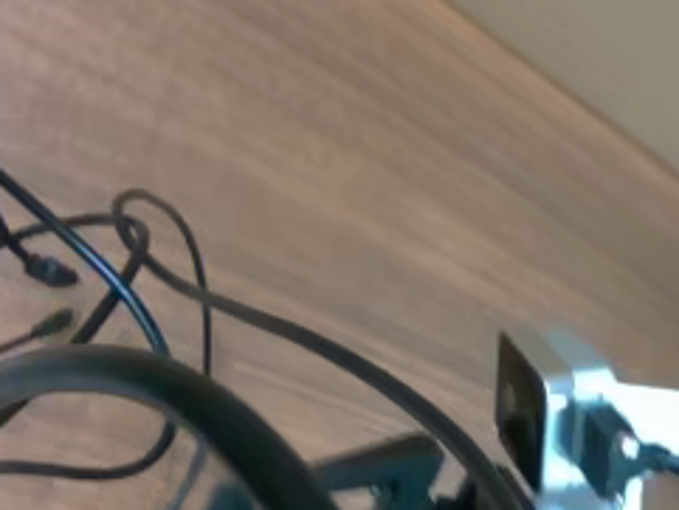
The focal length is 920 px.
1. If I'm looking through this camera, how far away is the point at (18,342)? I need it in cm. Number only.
44.0
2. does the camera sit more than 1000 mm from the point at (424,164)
nope
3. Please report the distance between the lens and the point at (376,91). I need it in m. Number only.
0.564
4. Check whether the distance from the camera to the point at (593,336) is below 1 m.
yep
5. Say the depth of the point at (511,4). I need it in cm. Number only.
59.3
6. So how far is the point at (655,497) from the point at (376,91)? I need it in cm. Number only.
32.9
